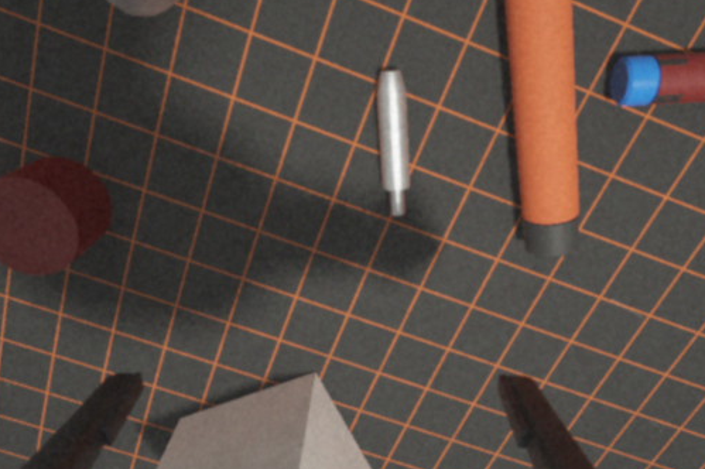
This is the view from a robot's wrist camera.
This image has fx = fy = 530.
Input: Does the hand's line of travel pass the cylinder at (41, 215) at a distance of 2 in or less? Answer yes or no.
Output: No
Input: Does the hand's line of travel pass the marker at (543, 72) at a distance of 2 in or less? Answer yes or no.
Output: No
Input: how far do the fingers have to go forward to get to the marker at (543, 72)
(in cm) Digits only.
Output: 5.7
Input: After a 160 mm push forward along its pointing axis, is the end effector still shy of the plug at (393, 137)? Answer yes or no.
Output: No
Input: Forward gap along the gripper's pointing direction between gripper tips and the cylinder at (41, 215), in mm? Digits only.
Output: 55
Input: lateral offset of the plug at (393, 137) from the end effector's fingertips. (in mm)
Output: 21 to the right
